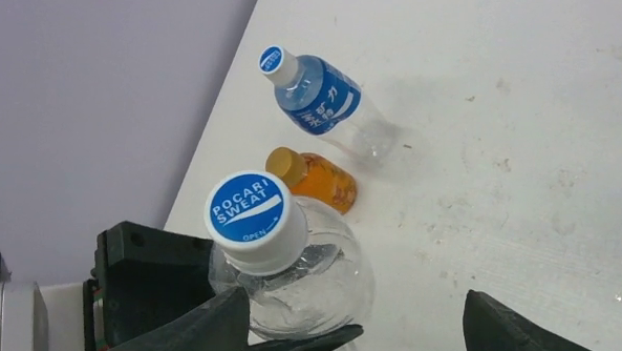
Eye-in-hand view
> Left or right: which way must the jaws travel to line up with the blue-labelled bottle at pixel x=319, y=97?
left
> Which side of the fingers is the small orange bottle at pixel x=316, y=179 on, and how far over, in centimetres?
left by 5.1 centimetres
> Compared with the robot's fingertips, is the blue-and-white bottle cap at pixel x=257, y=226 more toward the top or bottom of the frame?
top
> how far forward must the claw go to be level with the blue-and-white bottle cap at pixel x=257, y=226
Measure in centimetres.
1.3 centimetres
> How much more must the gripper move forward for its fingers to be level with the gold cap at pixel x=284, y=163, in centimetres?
30.5 centimetres
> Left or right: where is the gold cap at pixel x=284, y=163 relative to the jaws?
left
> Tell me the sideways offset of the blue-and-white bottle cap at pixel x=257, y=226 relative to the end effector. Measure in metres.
left by 0.030 metres
